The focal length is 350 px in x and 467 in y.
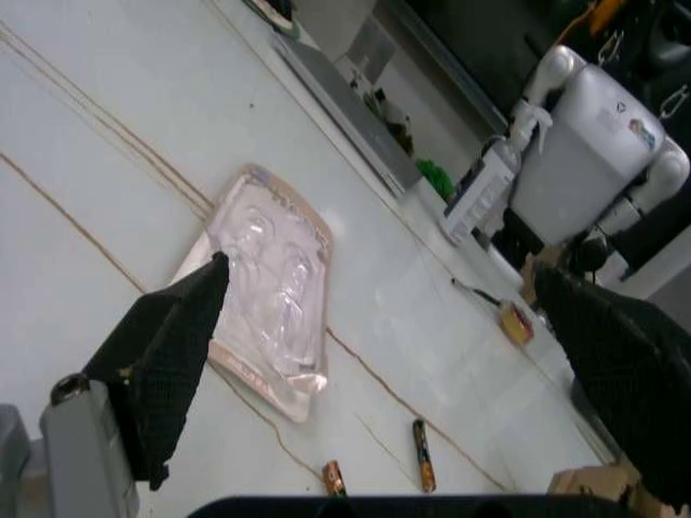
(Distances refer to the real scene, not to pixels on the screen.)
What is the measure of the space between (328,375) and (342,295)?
0.081 m

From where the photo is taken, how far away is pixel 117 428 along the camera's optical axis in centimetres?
6.8

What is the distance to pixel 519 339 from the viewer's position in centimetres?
54.9

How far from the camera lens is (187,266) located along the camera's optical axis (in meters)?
0.224

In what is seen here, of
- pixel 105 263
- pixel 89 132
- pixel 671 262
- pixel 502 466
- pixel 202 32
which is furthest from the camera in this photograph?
pixel 671 262

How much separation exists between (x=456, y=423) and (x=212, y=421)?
0.775 ft

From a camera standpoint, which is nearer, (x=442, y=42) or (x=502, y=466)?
(x=502, y=466)

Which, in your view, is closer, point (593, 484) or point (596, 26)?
point (593, 484)

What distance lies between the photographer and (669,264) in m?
1.802

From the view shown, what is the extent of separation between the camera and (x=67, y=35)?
0.287m

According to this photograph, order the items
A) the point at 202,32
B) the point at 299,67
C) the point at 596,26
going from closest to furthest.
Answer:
the point at 202,32, the point at 299,67, the point at 596,26

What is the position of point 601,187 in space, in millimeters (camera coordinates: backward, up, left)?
(-747, 118, -558)

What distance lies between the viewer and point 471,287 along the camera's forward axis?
0.554 meters

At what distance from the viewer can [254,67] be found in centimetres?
50.0

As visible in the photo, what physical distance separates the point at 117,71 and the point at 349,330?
26.4 centimetres

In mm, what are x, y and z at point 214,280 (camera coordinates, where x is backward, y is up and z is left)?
(-105, -4, 39)

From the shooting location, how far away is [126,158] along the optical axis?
25.5 cm

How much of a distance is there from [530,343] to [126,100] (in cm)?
64.8

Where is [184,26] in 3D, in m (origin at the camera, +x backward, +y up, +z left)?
(-0.434, 0.220, 0.199)

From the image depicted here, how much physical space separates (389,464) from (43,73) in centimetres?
32.5

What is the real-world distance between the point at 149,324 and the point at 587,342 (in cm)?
11.3

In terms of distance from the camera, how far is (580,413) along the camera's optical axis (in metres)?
0.584

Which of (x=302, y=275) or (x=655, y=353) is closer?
(x=655, y=353)
